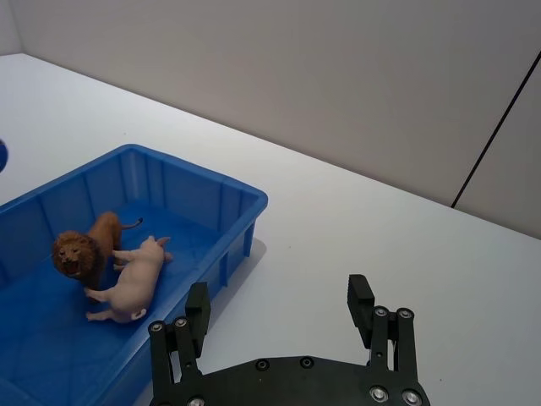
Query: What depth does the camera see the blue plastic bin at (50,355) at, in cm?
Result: 25.0 centimeters
